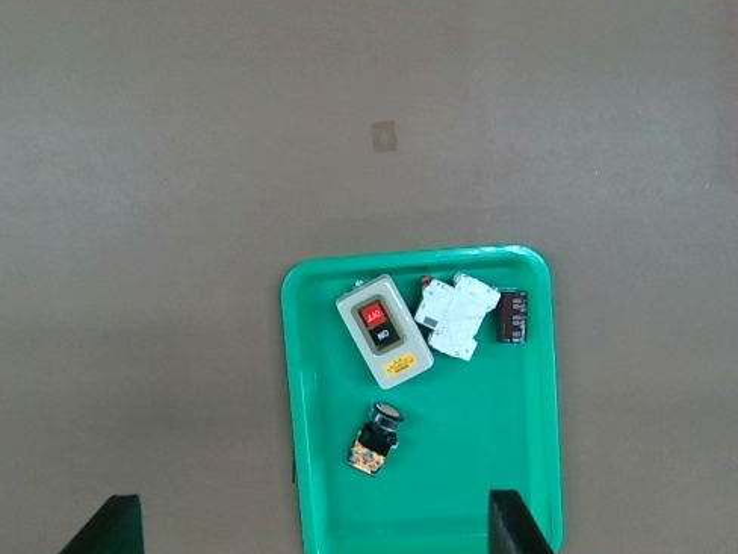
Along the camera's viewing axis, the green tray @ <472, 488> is 61 cm out.
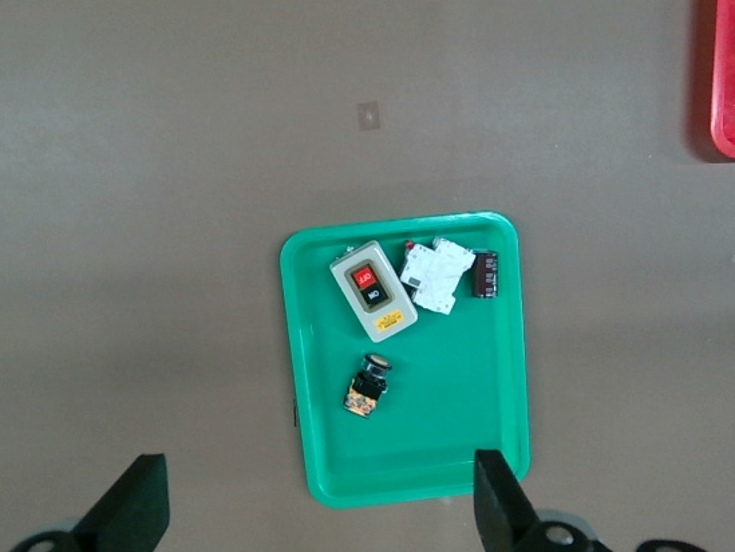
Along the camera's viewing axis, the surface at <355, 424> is 63 cm out.
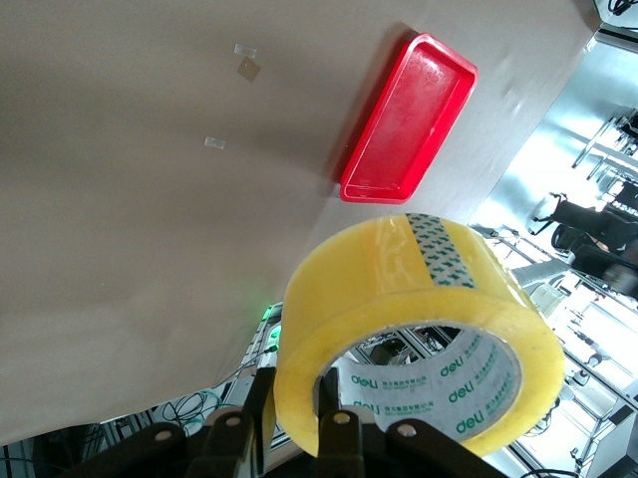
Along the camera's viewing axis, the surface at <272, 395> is 15 cm out.
